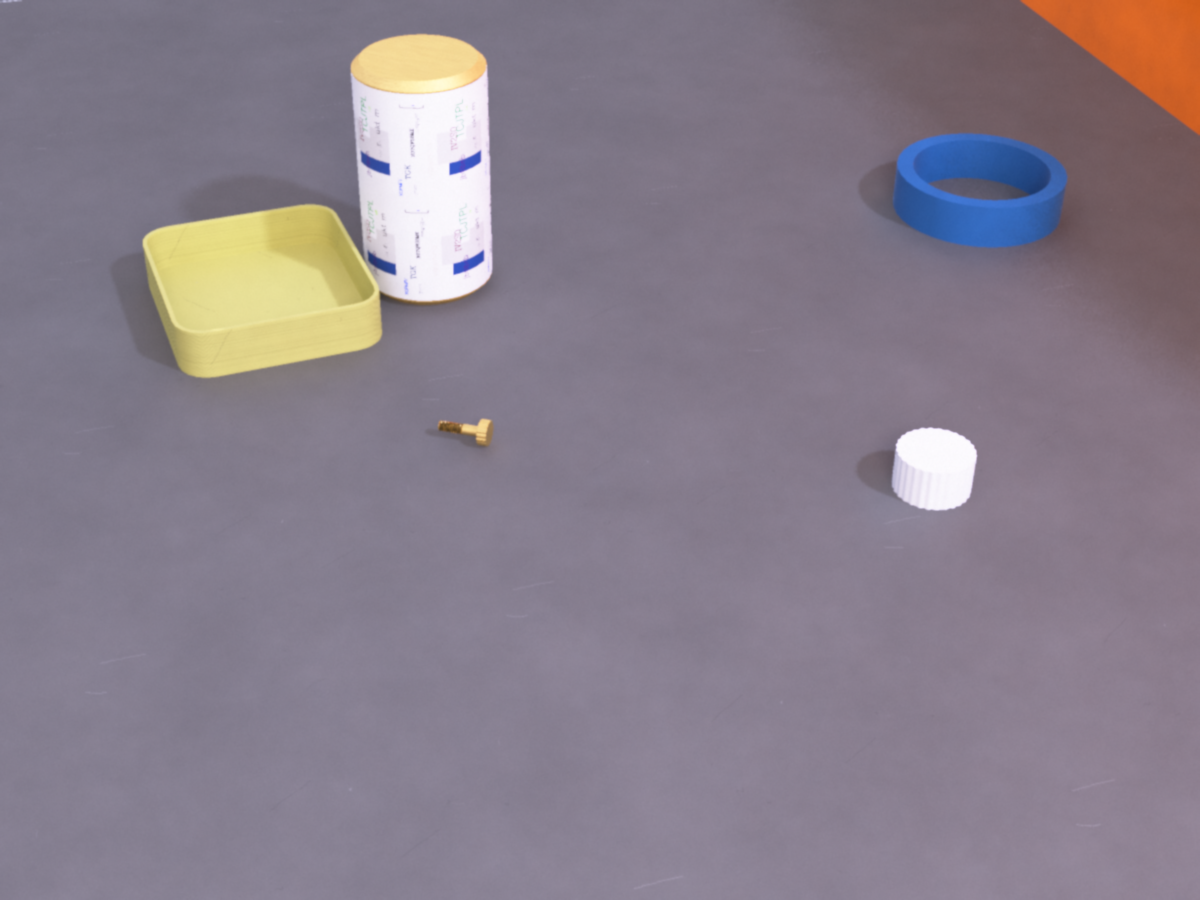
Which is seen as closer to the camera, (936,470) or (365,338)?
(936,470)

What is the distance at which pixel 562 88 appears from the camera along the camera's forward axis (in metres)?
1.145

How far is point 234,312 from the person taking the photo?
904mm

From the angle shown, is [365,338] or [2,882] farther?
[365,338]

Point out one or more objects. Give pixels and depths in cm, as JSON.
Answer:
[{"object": "can", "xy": [423, 167], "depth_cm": 87.0}]

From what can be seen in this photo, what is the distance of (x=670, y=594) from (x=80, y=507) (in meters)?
0.258

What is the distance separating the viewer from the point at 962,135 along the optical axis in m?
1.037

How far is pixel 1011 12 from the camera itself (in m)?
1.262

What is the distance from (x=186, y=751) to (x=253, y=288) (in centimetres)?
33.4

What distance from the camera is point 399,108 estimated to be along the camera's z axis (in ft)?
2.799

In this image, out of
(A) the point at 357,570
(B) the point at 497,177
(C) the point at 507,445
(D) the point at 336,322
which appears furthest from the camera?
(B) the point at 497,177

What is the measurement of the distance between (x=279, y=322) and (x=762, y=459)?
9.46 inches

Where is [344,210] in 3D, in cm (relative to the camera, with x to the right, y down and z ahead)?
(-14.3, -13.4, 100.3)

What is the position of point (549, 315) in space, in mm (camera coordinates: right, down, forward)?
(-26, -68, 911)

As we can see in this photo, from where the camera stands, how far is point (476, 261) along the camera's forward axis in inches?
36.00

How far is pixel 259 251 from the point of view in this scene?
95.7 cm

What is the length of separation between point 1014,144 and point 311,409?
1.463 feet

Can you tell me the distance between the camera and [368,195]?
0.893 meters
